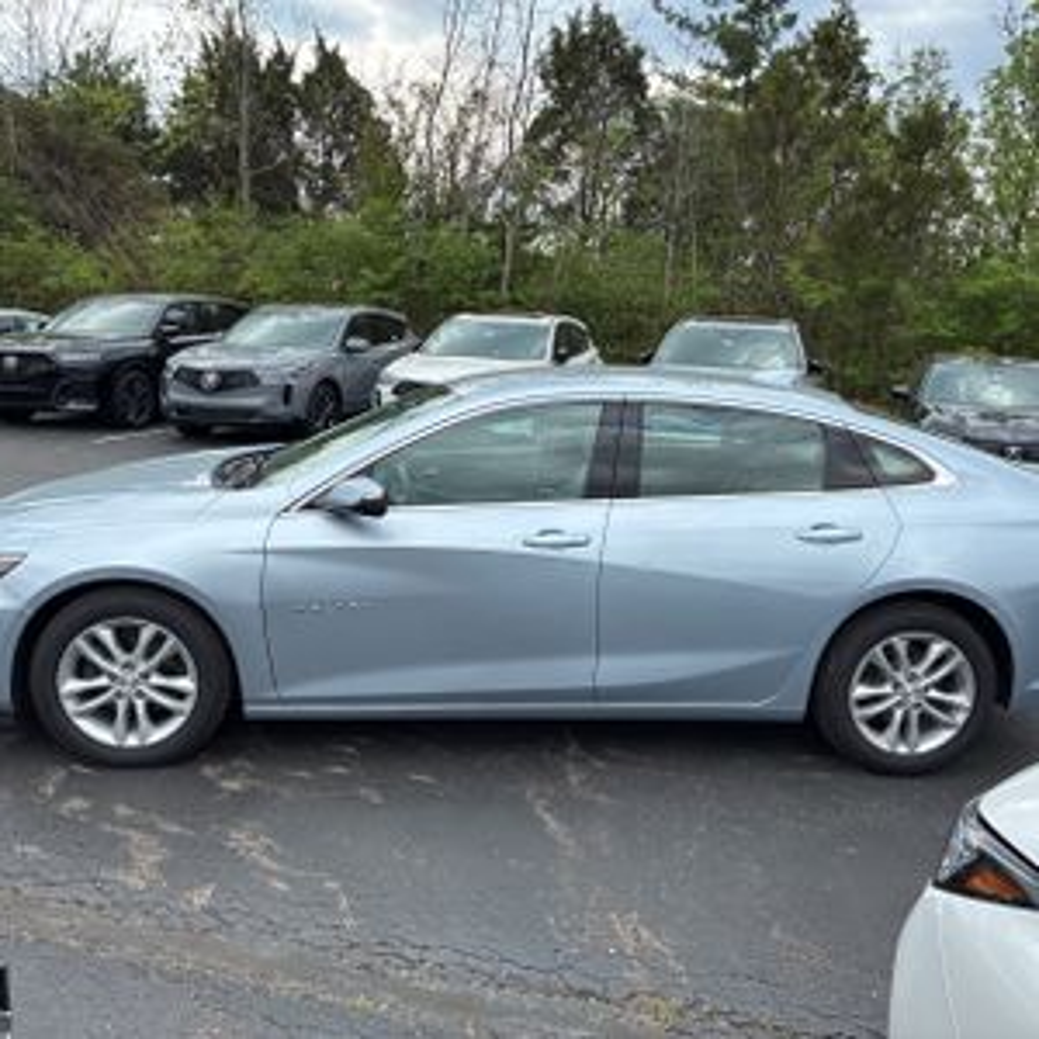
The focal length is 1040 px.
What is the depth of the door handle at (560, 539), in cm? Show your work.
Edge pixels: (522, 539), (590, 539)
Real size ~ 23.8 cm
Size in the image = 590 - 522 = 68 px
Depth = focal length * real size / size in the image = 1040 * 23.8 / 68 = 364.0 cm
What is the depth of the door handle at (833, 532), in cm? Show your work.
Edge pixels: (797, 533), (862, 533)
Real size ~ 23.1 cm
Size in the image = 862 - 797 = 65 px
Depth = focal length * real size / size in the image = 1040 * 23.1 / 65 = 369.6 cm
